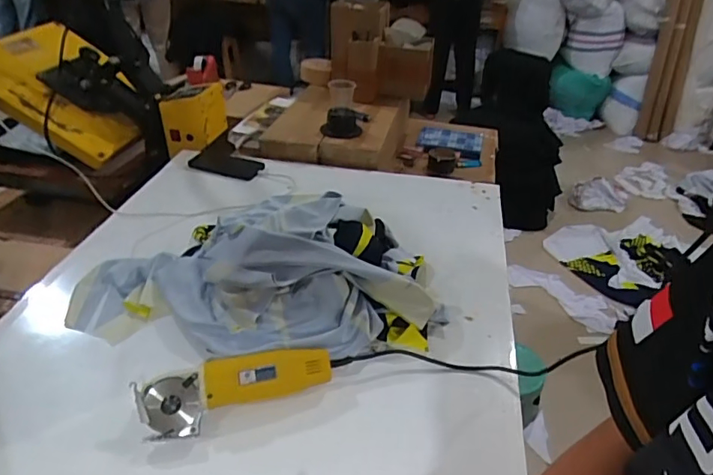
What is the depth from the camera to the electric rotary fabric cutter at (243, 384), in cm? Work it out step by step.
Edges: (139, 417), (329, 360)
True span across the view ≈ 26.7 cm
Span in the image = √((329 − 139)² + (417 − 360)²) = 198 px
Focal length ≈ 510 px
Depth = focal length × true span / span in the image = 510 × 26.7 / 198 = 68.8 cm
